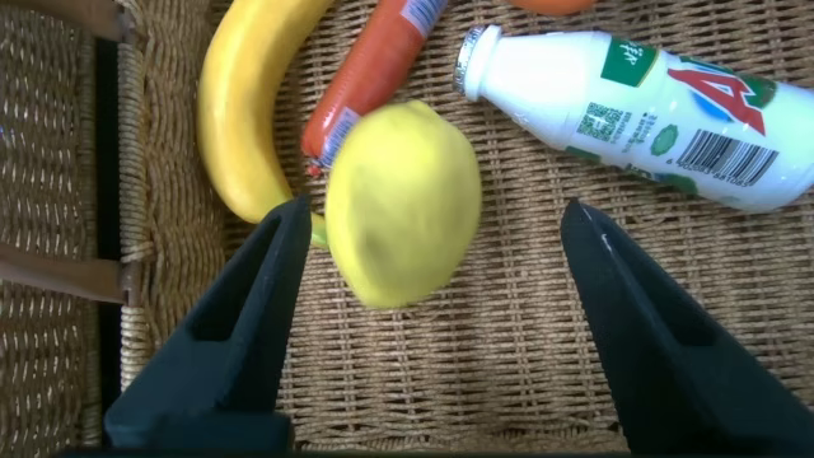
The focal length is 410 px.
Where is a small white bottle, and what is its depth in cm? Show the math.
Pixel: (651, 112)
Endpoints: (622, 167), (655, 49)
Apparent size = sqrt((655 - 622)**2 + (167 - 49)**2) = 123 px
Physical size ~ 4.6 cm
Distance = focal length * physical size / apparent size = 410 * 4.6 / 123 = 15.3 cm
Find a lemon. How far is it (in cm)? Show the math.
Pixel: (402, 204)
Endpoints: (403, 104), (403, 305)
Apparent size = 305 - 104 = 201 px
Physical size ~ 8.2 cm
Distance = focal length * physical size / apparent size = 410 * 8.2 / 201 = 16.7 cm
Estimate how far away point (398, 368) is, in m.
0.208
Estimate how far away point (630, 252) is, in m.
0.097
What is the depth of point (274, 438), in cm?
6.1
